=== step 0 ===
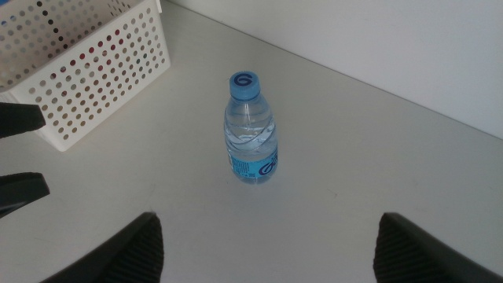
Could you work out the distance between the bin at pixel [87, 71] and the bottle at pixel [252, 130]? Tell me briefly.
Roughly 10.3 inches in a straight line.
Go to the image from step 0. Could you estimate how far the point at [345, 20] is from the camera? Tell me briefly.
Roughly 21.3 inches from the viewpoint.
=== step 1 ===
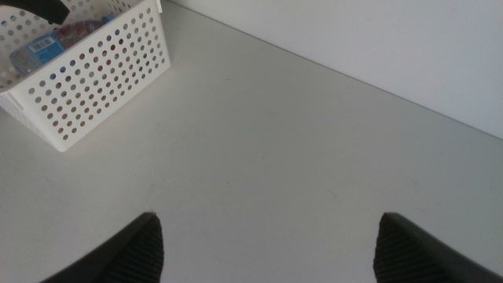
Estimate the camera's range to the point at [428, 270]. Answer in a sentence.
Its depth is about 3.4 inches.
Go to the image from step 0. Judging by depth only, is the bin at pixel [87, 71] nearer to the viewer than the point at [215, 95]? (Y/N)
Y
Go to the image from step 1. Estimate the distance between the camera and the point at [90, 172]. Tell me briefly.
20.6 inches from the camera.
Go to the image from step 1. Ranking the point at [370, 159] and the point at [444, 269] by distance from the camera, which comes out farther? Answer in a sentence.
The point at [370, 159] is further away.
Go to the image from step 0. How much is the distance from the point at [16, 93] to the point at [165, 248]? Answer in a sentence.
I'd say 10.1 inches.
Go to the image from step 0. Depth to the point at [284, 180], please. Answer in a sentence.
Its depth is about 19.3 inches.
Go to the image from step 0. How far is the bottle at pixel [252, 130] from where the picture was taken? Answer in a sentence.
It's roughly 16.0 inches from the lens.
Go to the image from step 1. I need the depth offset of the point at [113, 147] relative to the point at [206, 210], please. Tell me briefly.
3.0 inches behind.
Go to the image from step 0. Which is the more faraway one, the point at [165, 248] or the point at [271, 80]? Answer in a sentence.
The point at [271, 80] is farther.
